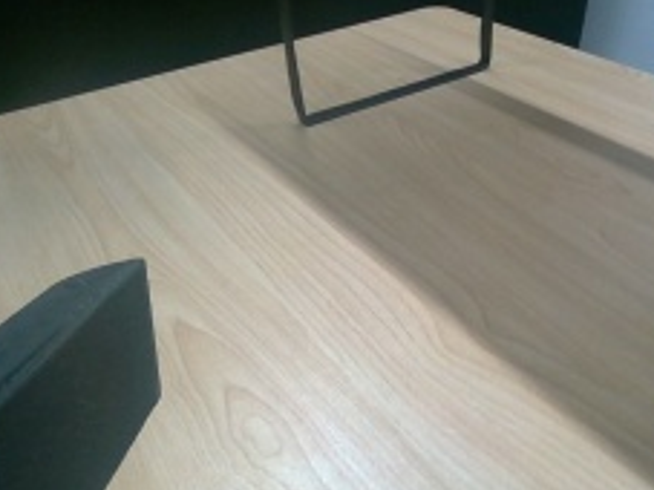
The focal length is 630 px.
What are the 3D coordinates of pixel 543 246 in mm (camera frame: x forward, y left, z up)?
(437, -155, -1)

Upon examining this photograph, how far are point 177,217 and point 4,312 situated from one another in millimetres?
140

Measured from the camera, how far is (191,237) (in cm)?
48.1

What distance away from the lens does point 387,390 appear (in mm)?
341

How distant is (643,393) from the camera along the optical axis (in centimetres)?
32.1

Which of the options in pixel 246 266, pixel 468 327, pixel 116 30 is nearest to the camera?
pixel 468 327

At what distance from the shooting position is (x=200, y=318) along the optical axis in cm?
40.5

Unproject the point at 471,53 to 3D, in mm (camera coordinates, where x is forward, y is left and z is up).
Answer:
(776, -183, 242)

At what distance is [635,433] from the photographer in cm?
30.1

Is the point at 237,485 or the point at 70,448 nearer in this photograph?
the point at 70,448

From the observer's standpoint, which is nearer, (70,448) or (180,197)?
(70,448)

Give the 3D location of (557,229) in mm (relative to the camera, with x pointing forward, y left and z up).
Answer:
(451, -171, 12)

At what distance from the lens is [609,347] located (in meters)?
0.352

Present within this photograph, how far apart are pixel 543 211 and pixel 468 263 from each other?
9.0 centimetres

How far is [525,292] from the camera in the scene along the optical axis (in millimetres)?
398

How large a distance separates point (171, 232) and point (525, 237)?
0.267m

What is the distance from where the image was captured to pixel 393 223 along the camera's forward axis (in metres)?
0.476

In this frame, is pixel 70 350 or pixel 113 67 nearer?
pixel 70 350

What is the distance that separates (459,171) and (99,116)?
39.6cm

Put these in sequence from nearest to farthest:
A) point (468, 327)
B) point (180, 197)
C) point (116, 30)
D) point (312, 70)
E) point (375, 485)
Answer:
point (375, 485) → point (468, 327) → point (180, 197) → point (312, 70) → point (116, 30)

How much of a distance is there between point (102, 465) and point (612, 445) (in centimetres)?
28.3

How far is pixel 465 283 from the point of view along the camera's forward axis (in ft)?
1.347
